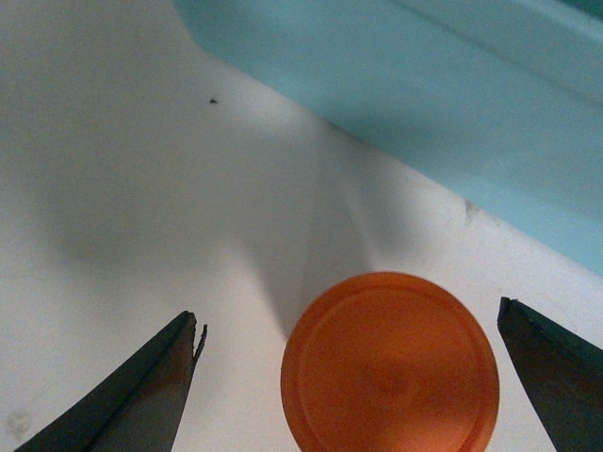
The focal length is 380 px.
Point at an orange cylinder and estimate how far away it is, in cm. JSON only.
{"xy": [390, 363], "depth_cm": 8.3}
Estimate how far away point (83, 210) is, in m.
0.169
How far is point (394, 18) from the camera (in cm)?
9.2
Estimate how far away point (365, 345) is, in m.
0.084
